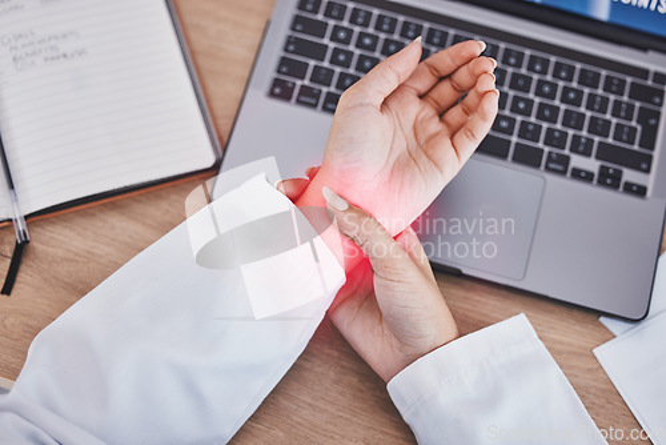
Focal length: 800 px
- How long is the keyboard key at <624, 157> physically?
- 3.5 cm
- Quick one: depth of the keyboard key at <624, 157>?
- 50.4 cm
